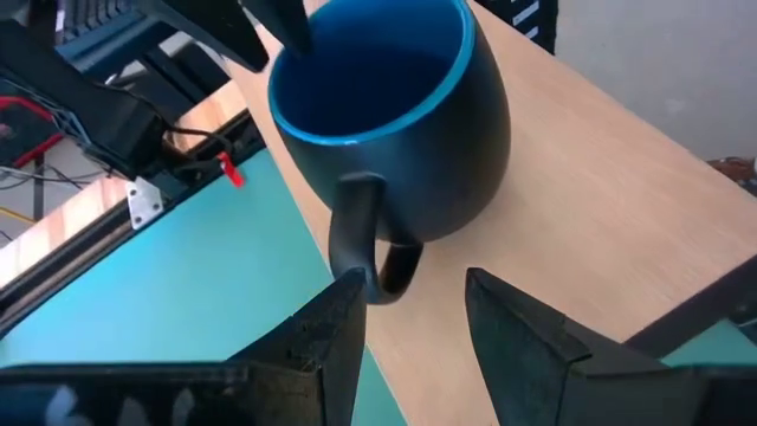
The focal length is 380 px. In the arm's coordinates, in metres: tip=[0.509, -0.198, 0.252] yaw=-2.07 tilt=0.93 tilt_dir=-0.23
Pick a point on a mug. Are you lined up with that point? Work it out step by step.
Mug: at (387, 102)
Where the gripper would land if it went straight down: (469, 350)
Offset right in the image ~ -0.021 m
Offset up in the image ~ 0.115 m
Image right, in the arm's axes = (cos(yaw), sin(yaw)) = (cos(-2.07), sin(-2.07)) = (-0.479, -0.878)
Image up, in the arm's axes = (-sin(yaw), cos(yaw)) = (0.878, -0.479)
Move = offset right * image right + offset up * image up = -0.021 * (-0.479, -0.878) + 0.115 * (0.878, -0.479) = (0.111, -0.037) m
Target = tip + move = (0.509, -0.198) + (0.111, -0.037) = (0.620, -0.235) m
Distance to move = sqrt(0.111**2 + (-0.037)**2) = 0.117 m
Lined up (within 0.02 m)? 0.117 >= 0.02, so no
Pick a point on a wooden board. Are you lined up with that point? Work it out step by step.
Wooden board: at (616, 225)
Where the gripper would land if it went straight down: (469, 350)
Offset right in the image ~ 0.079 m
Offset up in the image ~ 0.053 m
Image right, in the arm's axes = (cos(yaw), sin(yaw)) = (cos(-2.07), sin(-2.07)) = (-0.479, -0.878)
Image up, in the arm's axes = (-sin(yaw), cos(yaw)) = (0.878, -0.479)
Move = offset right * image right + offset up * image up = 0.079 * (-0.479, -0.878) + 0.053 * (0.878, -0.479) = (0.009, -0.095) m
Target = tip + move = (0.509, -0.198) + (0.009, -0.095) = (0.518, -0.293) m
Distance to move = sqrt(0.009**2 + (-0.095)**2) = 0.095 m
Lined up (within 0.02 m)? 0.095 >= 0.02, so no
